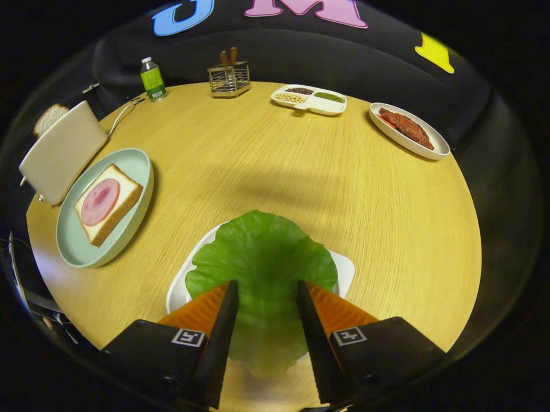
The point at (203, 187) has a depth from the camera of 222 millimeters.
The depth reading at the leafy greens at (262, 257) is 152 millimeters.
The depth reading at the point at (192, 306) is 97 millimeters.
